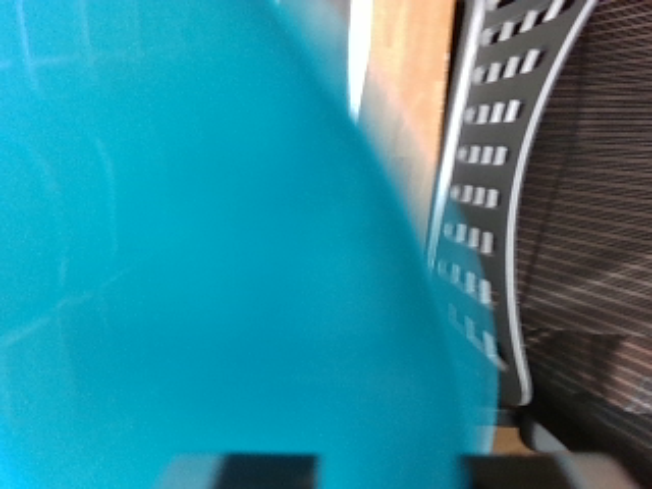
<question>I'm checking: point 496,92 further than 8.8 inches from the camera?</question>
<answer>yep</answer>
<question>In this picture, how far from the camera is point 614,343, in inches? Round it. Answer in a sentence.</question>
<answer>Looking through the camera, point 614,343 is about 23 inches away.</answer>
<question>What's the z-distance of point 618,104 from the camera, in inches? Round it. Answer in a sentence.</question>
<answer>In this image, the depth of point 618,104 is roughly 21 inches.</answer>
<question>Which would the camera see as farther away: point 408,100 or point 530,251? Answer in a sentence.</question>
<answer>Between point 408,100 and point 530,251, the one lying at greater depth is point 530,251.</answer>
<question>Work out how far point 630,225 is from the camera's viewpoint. In inches, please. Round it. Answer in a sentence.</question>
<answer>The distance between the lens and point 630,225 is 21 inches.</answer>
